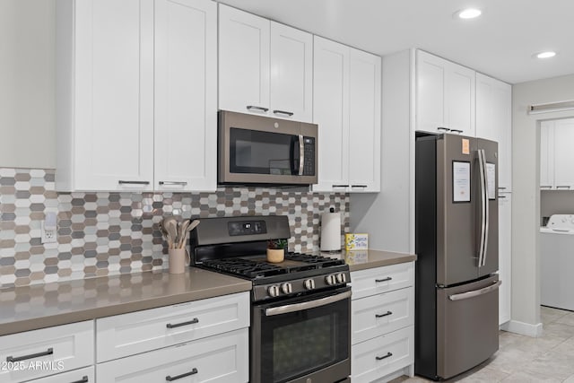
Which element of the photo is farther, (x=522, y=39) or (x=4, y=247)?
(x=522, y=39)

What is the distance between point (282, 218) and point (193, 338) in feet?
4.23

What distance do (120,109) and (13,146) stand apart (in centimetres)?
53

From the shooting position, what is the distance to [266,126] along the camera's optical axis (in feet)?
8.73

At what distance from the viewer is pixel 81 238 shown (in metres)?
2.31

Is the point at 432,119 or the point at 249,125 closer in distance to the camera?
the point at 249,125

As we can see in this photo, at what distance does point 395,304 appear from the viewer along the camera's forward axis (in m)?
3.15

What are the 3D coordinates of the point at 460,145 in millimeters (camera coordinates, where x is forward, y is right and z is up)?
(3318, 1282, 338)

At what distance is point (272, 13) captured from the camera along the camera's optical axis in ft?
8.84

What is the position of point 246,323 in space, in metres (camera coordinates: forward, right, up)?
(2.21, -0.20, -0.65)

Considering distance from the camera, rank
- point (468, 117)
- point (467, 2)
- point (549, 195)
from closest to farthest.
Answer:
point (467, 2) → point (468, 117) → point (549, 195)

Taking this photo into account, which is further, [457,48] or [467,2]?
[457,48]

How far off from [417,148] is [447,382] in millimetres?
1711

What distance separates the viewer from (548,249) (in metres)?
5.29

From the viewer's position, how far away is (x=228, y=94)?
2.54 metres

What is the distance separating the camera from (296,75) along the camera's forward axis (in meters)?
2.90

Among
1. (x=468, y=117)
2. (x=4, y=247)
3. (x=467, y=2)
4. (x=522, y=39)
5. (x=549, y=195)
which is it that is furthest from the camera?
(x=549, y=195)

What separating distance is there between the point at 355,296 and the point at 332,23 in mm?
1737

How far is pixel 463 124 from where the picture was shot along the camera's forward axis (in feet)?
12.4

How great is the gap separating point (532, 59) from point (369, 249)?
202 cm

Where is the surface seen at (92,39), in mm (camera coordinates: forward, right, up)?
(2055, -888, 697)

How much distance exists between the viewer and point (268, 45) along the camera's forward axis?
9.02 ft

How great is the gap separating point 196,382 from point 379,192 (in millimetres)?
2052
